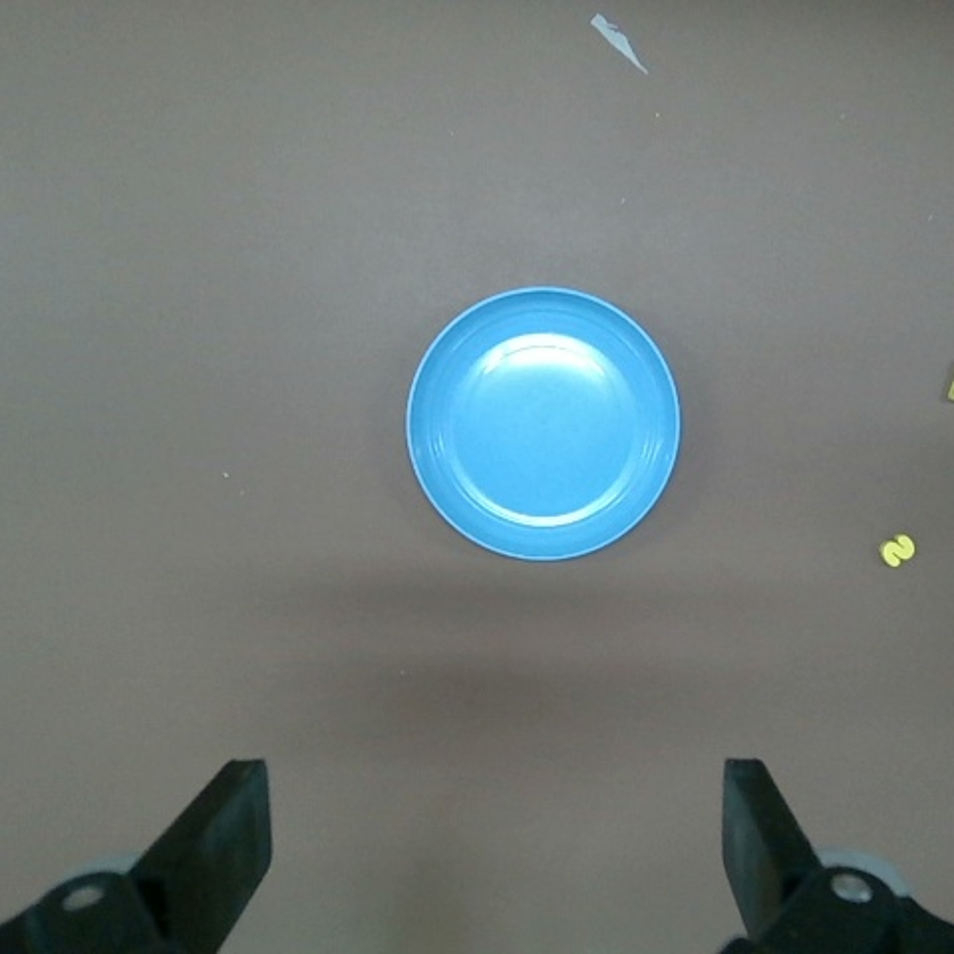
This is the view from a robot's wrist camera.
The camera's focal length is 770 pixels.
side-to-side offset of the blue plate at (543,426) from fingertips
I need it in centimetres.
Right by 0.7cm
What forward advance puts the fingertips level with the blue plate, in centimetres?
41.8cm
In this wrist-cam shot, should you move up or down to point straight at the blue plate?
Up
